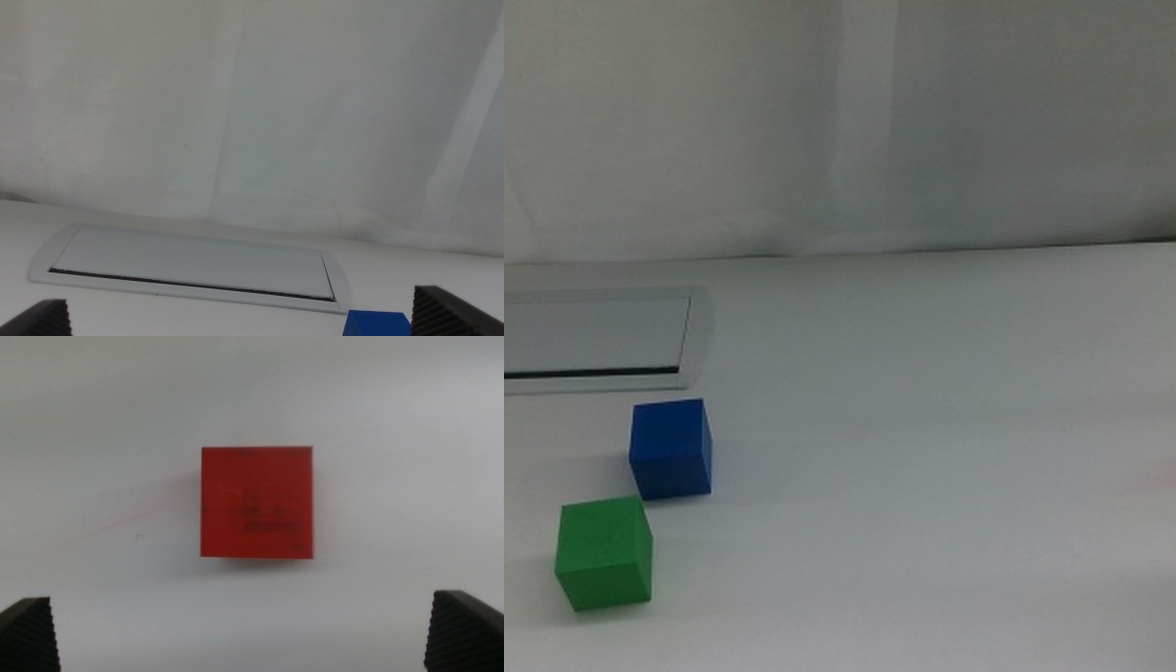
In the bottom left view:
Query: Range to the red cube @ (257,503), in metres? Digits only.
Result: 0.231
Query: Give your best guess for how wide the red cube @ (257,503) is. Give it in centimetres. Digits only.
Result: 5.0
